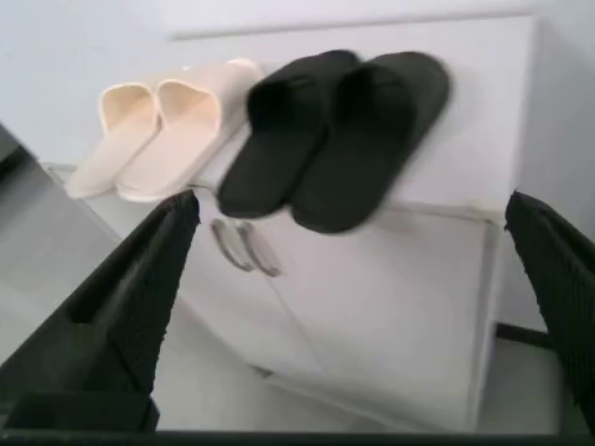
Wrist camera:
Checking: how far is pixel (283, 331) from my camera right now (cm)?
about 64.7 cm
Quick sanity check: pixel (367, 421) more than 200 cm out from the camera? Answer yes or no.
no
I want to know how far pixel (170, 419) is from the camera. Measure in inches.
about 41.1 in
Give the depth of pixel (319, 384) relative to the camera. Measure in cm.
about 82.6 cm
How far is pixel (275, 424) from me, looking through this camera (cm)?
about 95.4 cm
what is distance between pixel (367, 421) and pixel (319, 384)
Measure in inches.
about 6.8 in
